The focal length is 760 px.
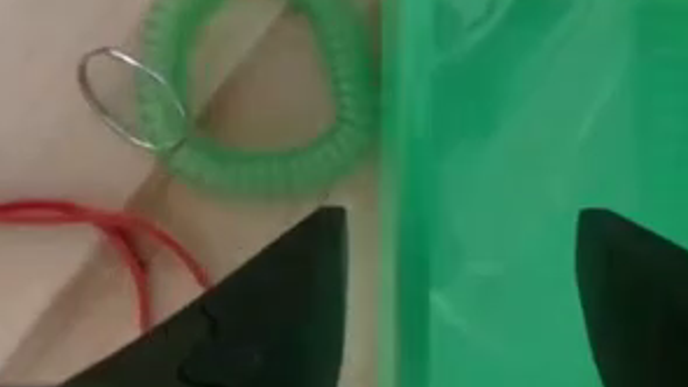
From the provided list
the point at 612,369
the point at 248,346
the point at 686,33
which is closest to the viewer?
the point at 248,346

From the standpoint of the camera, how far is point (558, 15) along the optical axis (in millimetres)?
162

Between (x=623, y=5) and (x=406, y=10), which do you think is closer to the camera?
(x=406, y=10)

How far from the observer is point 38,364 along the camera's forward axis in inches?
5.98

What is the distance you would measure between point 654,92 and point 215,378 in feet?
0.458

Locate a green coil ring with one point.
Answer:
(257,92)

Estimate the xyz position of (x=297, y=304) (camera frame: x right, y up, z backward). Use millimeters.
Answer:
(-4, -11, -77)

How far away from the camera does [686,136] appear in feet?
0.566

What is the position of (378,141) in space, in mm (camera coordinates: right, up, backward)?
(7, 11, -155)

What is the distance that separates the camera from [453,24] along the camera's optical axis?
0.157 m

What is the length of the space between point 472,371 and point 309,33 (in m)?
0.082

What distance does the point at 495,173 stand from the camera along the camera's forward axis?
16.5 centimetres

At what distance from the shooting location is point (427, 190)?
10.5 centimetres

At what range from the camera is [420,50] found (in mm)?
102

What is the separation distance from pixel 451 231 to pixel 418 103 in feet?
0.218

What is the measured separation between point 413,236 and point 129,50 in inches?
2.88

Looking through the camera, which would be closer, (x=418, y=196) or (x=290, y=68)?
(x=418, y=196)

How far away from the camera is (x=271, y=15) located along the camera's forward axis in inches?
5.91
